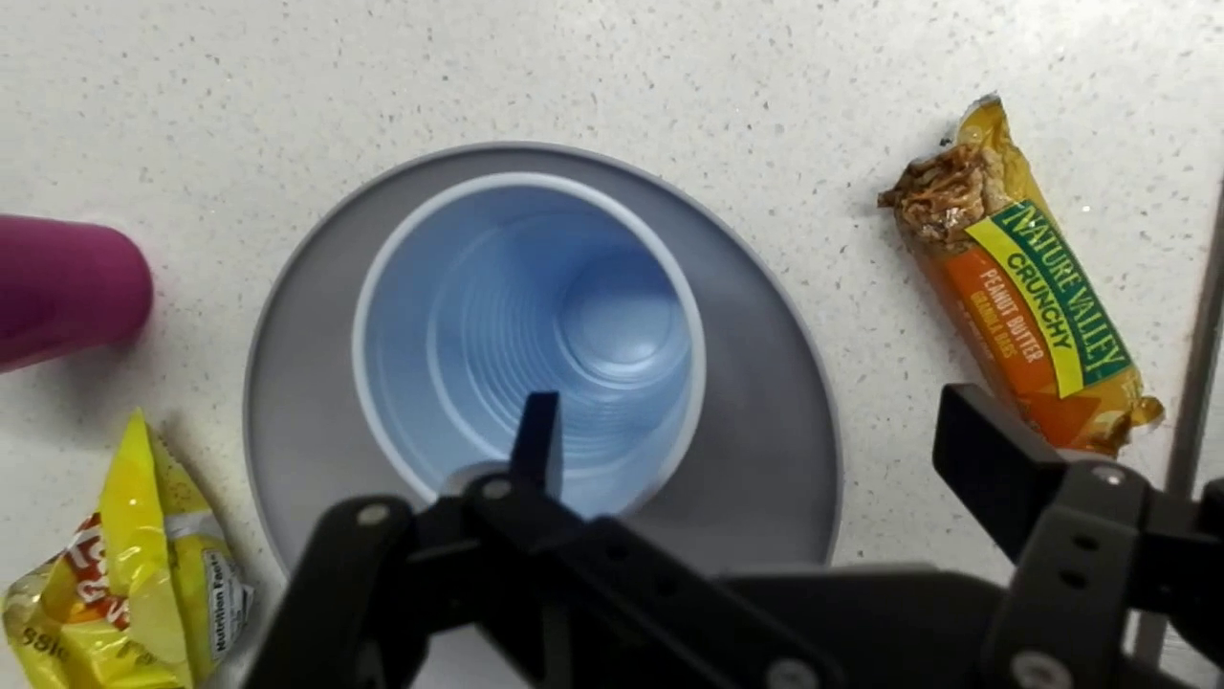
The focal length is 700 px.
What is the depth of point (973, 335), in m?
0.24
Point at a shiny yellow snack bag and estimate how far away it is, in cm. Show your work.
Location: (125, 615)
Edges: (72, 538), (228, 649)
Size in the image = sqrt((228 - 72)**2 + (649 - 538)**2) = 191 px
True size ~ 8.8 cm
Depth = focal length * true size / size in the image = 700 * 8.8 / 191 = 32.3 cm
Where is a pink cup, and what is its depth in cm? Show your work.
Location: (74, 269)
Edges: (76, 223), (76, 350)
Size in the image = 350 - 223 = 127 px
True size ~ 5.7 cm
Depth = focal length * true size / size in the image = 700 * 5.7 / 127 = 31.4 cm
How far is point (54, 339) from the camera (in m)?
0.30
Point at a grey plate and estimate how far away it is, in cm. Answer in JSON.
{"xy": [746, 508], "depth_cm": 28.7}
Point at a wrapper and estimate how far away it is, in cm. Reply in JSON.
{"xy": [975, 218], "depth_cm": 23.2}
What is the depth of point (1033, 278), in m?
0.23
